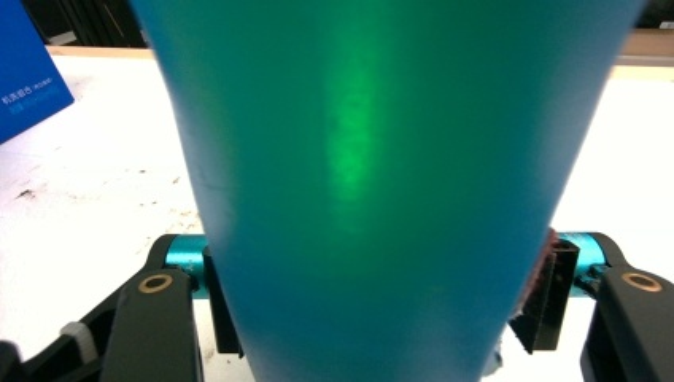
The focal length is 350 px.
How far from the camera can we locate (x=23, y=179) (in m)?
0.25

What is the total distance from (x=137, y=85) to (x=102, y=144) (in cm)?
12.3

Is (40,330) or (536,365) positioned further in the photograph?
(40,330)

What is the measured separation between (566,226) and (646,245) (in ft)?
0.12

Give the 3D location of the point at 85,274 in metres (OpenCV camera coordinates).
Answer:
(-0.134, 0.045, 0.183)

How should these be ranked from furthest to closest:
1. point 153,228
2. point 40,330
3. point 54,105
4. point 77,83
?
point 77,83
point 54,105
point 153,228
point 40,330

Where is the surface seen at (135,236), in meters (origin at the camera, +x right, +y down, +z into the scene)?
(-0.118, 0.027, 0.203)

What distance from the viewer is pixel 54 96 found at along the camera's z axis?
33.0 centimetres

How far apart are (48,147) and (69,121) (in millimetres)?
44

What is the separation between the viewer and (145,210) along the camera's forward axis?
220mm

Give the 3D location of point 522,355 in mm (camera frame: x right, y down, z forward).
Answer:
(76, 67, 140)

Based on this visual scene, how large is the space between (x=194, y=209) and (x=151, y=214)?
27 mm

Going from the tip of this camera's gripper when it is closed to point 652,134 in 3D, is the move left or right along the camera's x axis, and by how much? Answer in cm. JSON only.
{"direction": "right", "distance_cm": 22.2}

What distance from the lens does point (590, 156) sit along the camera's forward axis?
23.6cm

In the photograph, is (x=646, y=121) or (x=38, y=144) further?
(x=38, y=144)

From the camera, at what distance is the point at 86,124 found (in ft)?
1.03

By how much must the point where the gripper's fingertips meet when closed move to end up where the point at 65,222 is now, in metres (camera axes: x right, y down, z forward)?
(-0.179, 0.013, 0.103)

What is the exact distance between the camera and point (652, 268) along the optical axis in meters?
0.17

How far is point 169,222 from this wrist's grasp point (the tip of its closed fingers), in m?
0.15

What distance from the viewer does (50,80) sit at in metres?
0.32

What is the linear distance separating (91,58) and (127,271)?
41.7 cm

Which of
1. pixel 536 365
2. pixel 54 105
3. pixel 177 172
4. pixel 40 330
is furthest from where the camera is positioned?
pixel 54 105

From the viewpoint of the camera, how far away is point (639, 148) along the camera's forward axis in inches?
9.41

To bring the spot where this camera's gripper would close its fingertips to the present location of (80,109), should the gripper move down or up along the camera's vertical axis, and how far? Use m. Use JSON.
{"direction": "up", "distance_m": 0.087}

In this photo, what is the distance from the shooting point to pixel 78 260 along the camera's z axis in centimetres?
19.1

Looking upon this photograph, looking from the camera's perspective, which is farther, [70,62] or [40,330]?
[70,62]

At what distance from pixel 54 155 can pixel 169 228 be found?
0.15 metres
